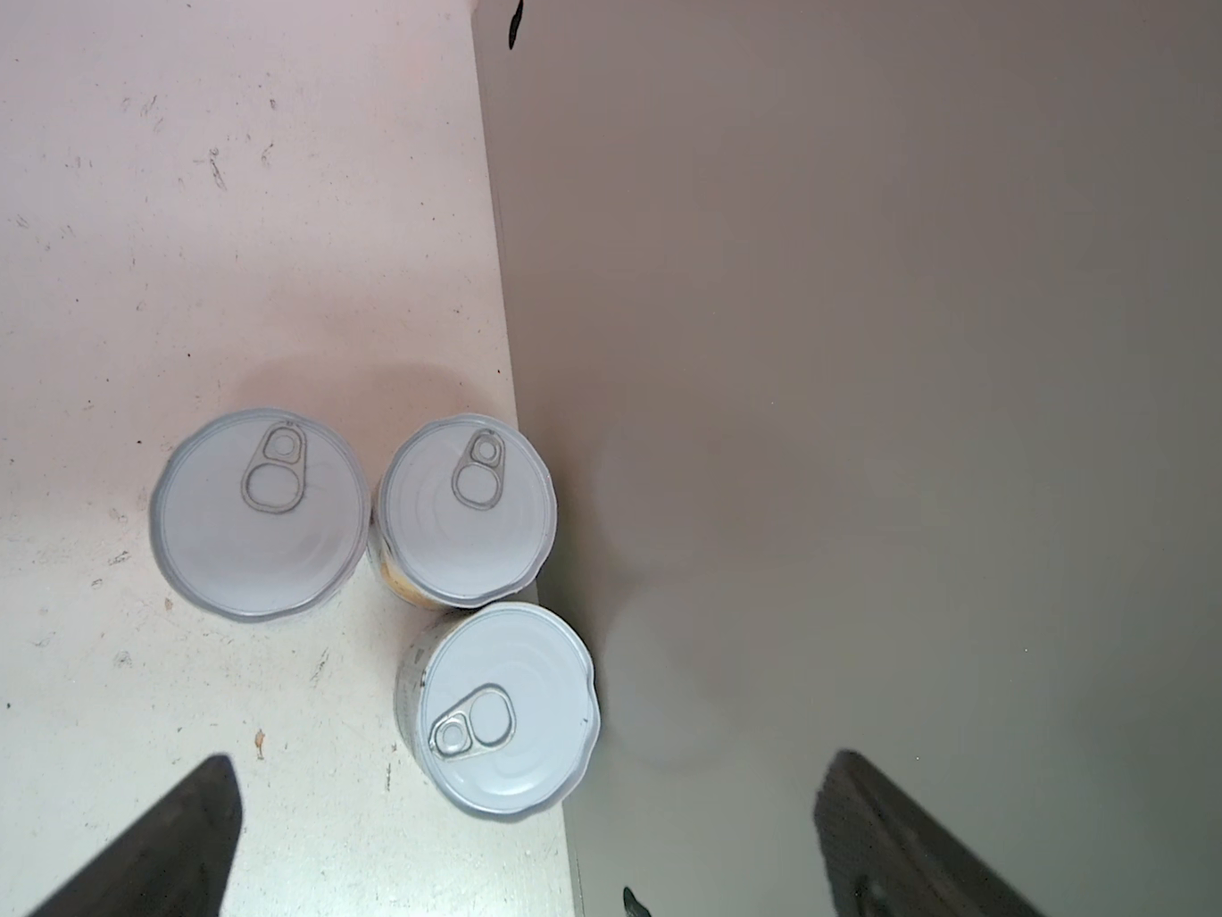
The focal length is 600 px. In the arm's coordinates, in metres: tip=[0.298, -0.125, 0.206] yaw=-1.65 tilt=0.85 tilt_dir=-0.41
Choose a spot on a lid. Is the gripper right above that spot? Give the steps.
Lid: pixel (262, 486)
Where the gripper would land: (370, 714)
Gap right in the picture ~ -0.051 m
Gap up in the picture ~ 0.078 m
Picture right, in the arm's axes = (cos(yaw), sin(yaw)) = (cos(-1.65), sin(-1.65)) = (-0.079, -0.997)
Picture up, in the arm's axes = (-sin(yaw), cos(yaw)) = (0.997, -0.079)
Move = gap right * picture right + gap up * picture up = -0.051 * (-0.079, -0.997) + 0.078 * (0.997, -0.079) = (0.082, 0.045) m
Target = tip + move = (0.298, -0.125) + (0.082, 0.045) = (0.380, -0.080) m
Distance to move = sqrt(0.082**2 + 0.045**2) = 0.094 m
Lined up (within 0.02 m)? 0.094 >= 0.02, so no
